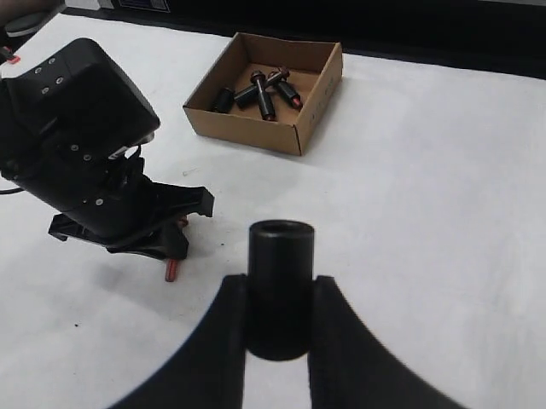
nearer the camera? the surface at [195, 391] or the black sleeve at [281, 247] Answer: the surface at [195, 391]
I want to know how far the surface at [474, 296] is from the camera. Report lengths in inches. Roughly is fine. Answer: The depth is 15 inches.
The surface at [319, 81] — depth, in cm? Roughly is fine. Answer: 50 centimetres.
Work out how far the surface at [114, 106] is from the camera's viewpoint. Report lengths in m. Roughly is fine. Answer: It's 0.28 metres away.
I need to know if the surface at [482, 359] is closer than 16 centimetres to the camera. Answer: No
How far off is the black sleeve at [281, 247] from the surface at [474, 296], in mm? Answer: Looks like 332 millimetres.
